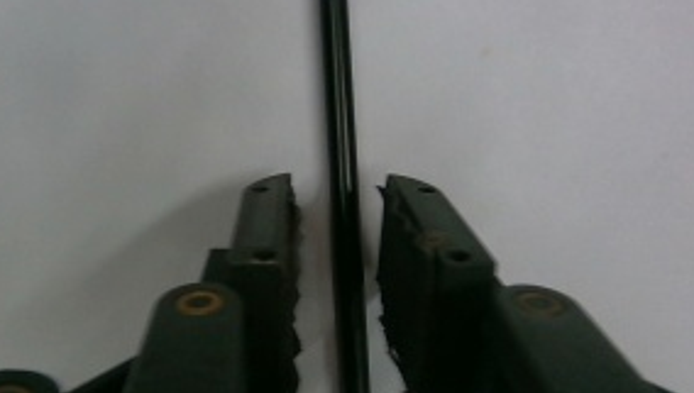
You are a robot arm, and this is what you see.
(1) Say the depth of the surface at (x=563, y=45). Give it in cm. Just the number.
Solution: 11.8
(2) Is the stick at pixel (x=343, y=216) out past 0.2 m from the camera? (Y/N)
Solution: N
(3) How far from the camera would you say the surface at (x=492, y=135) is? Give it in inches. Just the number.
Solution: 4.6
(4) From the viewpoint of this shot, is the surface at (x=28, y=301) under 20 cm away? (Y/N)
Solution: Y
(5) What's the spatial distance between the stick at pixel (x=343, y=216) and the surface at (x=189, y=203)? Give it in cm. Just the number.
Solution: 3.2
